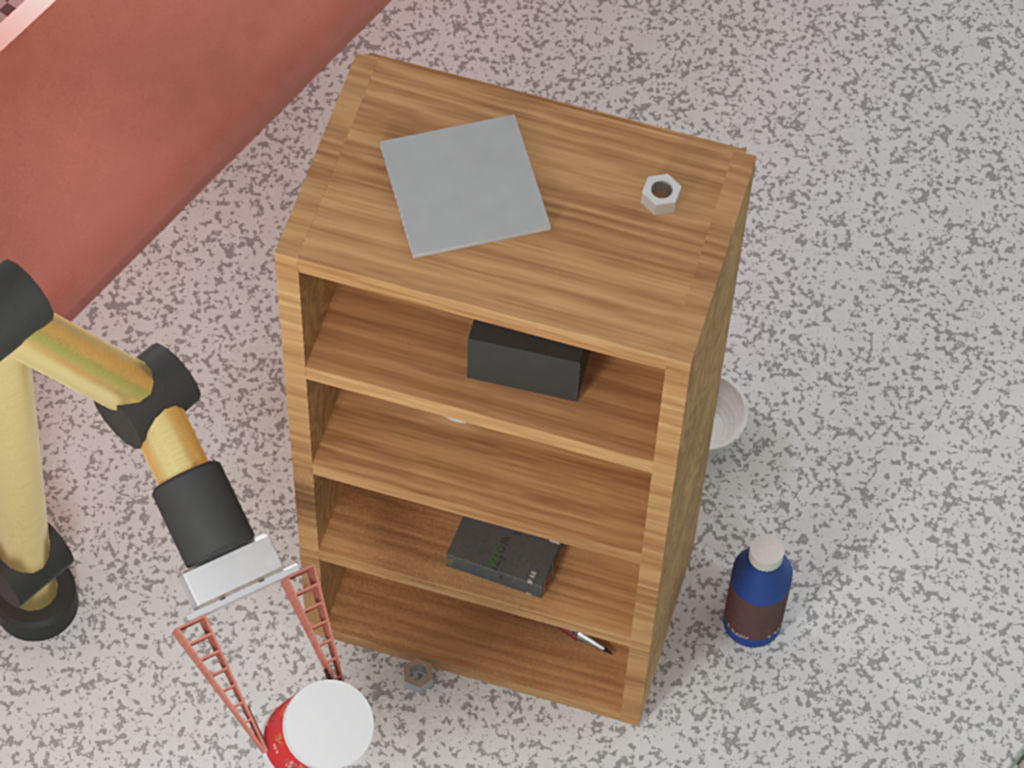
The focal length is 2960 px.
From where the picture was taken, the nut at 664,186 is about 219 cm away.
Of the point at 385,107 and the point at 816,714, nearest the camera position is the point at 385,107.
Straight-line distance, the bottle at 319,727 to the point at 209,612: 15 cm.
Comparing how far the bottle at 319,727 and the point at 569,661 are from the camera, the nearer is the bottle at 319,727.
